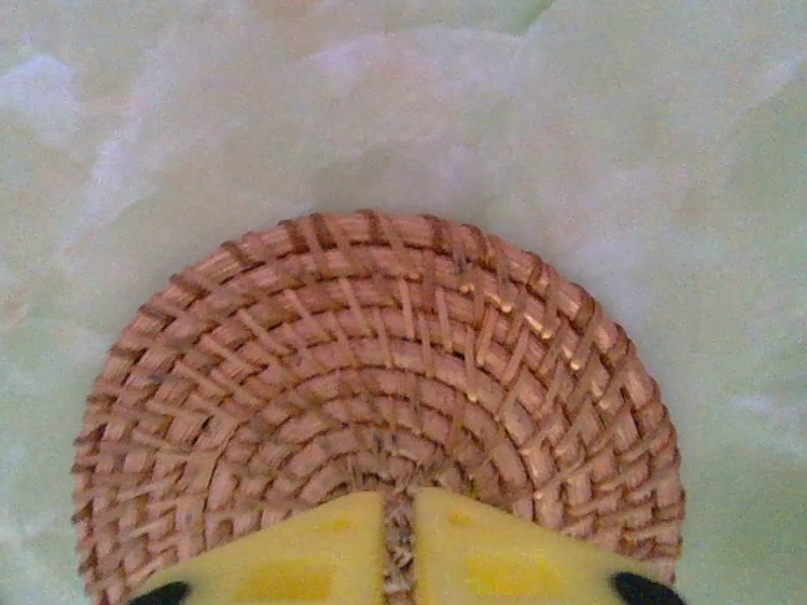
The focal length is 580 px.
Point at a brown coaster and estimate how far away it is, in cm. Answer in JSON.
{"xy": [337, 356], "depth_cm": 9.4}
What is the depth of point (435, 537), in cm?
7.3
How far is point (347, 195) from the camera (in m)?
0.096
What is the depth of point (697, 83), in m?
0.093
